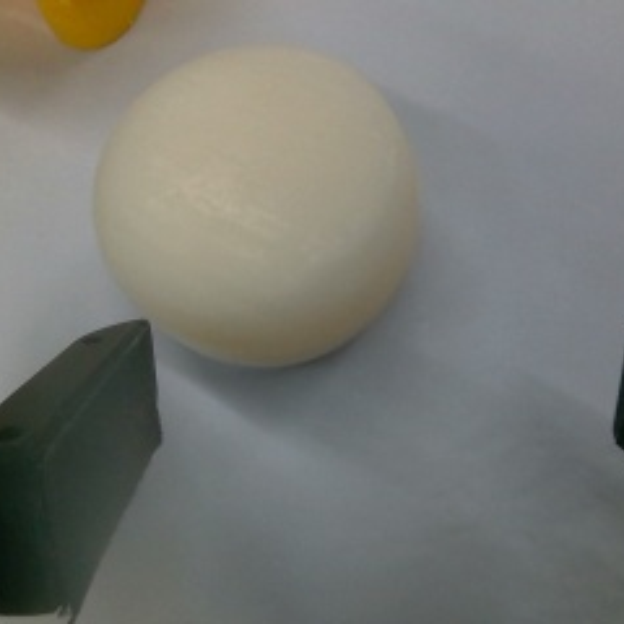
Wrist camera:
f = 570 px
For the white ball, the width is 6.3 centimetres.
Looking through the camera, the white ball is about 10.6 centimetres away.
